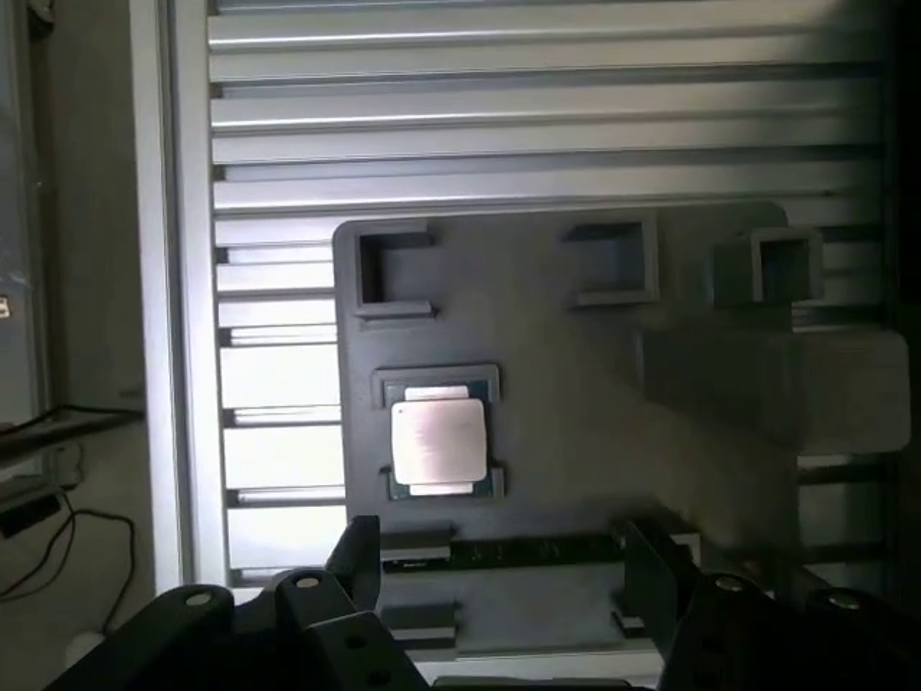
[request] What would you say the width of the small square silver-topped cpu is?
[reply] approximately 41 mm
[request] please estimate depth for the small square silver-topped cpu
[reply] approximately 251 mm
